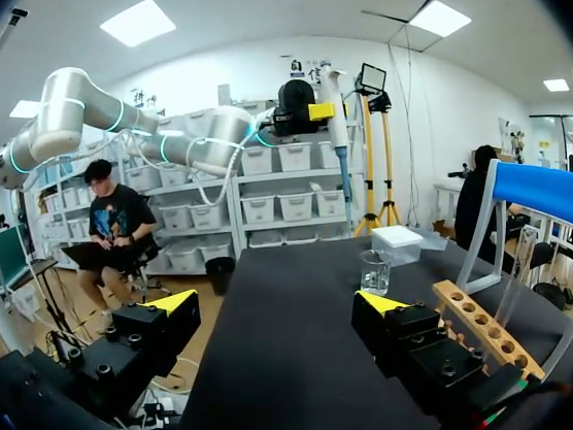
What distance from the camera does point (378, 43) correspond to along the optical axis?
195.7cm

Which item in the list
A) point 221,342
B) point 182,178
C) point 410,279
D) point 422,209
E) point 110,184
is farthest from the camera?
point 422,209

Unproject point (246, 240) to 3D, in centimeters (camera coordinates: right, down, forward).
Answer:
(-36.7, 23.8, 198.6)

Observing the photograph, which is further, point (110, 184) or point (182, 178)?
point (182, 178)

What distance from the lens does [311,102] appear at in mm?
380

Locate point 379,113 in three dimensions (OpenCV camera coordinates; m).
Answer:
(1.077, -1.153, 2.141)

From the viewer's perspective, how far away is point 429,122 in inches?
85.80

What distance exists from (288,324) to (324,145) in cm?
162.3

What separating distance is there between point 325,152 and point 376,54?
1705mm

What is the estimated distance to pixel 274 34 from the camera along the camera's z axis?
6.164 feet

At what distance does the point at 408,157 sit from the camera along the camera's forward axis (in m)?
2.245

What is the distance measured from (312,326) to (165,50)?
2.913 metres

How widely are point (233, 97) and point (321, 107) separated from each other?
2197 mm

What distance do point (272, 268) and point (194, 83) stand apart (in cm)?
243.0

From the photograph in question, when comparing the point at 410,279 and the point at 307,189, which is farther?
the point at 307,189

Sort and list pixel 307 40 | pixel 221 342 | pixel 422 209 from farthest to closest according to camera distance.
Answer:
pixel 422 209
pixel 307 40
pixel 221 342

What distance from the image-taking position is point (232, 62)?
198.7cm

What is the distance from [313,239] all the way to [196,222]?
106.6 cm

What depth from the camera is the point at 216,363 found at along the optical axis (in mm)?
256

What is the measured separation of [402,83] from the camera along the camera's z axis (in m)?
2.066

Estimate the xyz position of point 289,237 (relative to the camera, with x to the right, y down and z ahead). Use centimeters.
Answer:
(2.5, 22.0, 212.0)

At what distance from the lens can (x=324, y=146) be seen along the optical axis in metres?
1.743

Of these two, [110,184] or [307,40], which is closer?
[110,184]
